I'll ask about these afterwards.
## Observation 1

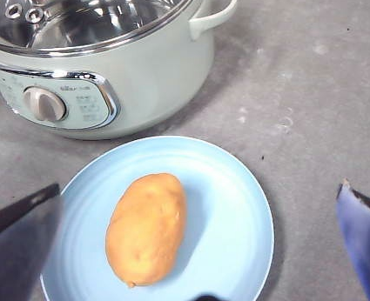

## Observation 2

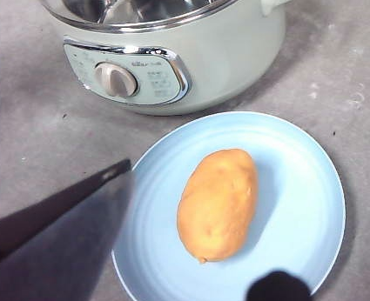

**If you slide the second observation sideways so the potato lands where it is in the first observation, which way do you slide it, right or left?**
left

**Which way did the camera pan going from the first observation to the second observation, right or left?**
left

